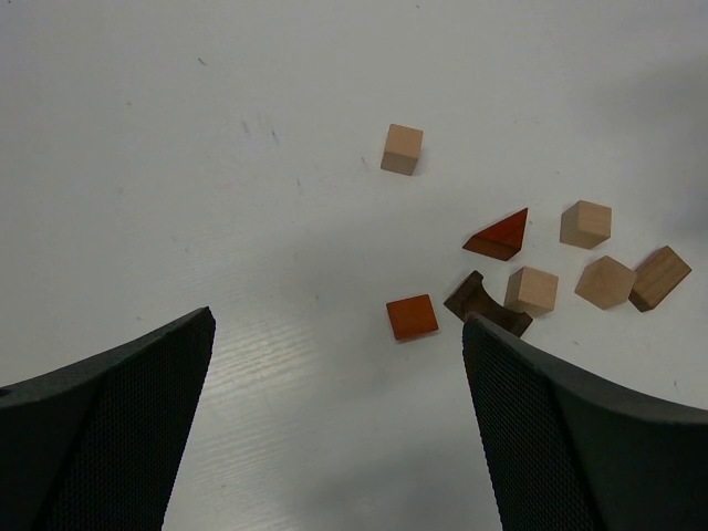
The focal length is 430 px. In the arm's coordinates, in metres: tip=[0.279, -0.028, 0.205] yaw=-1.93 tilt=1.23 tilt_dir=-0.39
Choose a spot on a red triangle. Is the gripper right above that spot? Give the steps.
Red triangle: at (500, 240)
Where the gripper would land: (326, 377)
Offset right in the image ≈ 0.139 m
Offset up in the image ≈ 0.108 m
Image right, in the arm's axes = (cos(yaw), sin(yaw)) = (cos(-1.93), sin(-1.93)) = (-0.352, -0.936)
Image up, in the arm's axes = (-sin(yaw), cos(yaw)) = (0.936, -0.352)
Move = offset right × image right + offset up × image up = 0.139 × (-0.352, -0.936) + 0.108 × (0.936, -0.352) = (0.052, -0.168) m
Target = tip + move = (0.279, -0.028) + (0.052, -0.168) = (0.331, -0.196) m
Distance to move = √(0.052² + (-0.168)²) = 0.176 m
Lined up (within 0.02 m)? 0.176 ≥ 0.02, so no
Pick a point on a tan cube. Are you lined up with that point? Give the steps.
Tan cube: at (402, 152)
Where the gripper would land: (326, 377)
Offset right in the image ≈ 0.059 m
Offset up in the image ≈ 0.187 m
Image right, in the arm's axes = (cos(yaw), sin(yaw)) = (cos(-1.93), sin(-1.93)) = (-0.352, -0.936)
Image up, in the arm's axes = (-sin(yaw), cos(yaw)) = (0.936, -0.352)
Move = offset right × image right + offset up × image up = 0.059 × (-0.352, -0.936) + 0.187 × (0.936, -0.352) = (0.154, -0.121) m
Target = tip + move = (0.279, -0.028) + (0.154, -0.121) = (0.433, -0.149) m
Distance to move = √(0.154² + (-0.121)²) = 0.196 m
Lined up (within 0.02 m)? 0.196 ≥ 0.02, so no
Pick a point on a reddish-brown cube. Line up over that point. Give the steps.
Reddish-brown cube: at (412, 315)
Where the gripper would land: (326, 377)
Offset right in the image ≈ 0.066 m
Offset up in the image ≈ 0.047 m
Image right, in the arm's axes = (cos(yaw), sin(yaw)) = (cos(-1.93), sin(-1.93)) = (-0.352, -0.936)
Image up, in the arm's axes = (-sin(yaw), cos(yaw)) = (0.936, -0.352)
Move = offset right × image right + offset up × image up = 0.066 × (-0.352, -0.936) + 0.047 × (0.936, -0.352) = (0.021, -0.078) m
Target = tip + move = (0.279, -0.028) + (0.021, -0.078) = (0.300, -0.106) m
Distance to move = √(0.021² + (-0.078)²) = 0.081 m
Lined up before moving (within 0.02 m)? 0.081 ≥ 0.02, so no
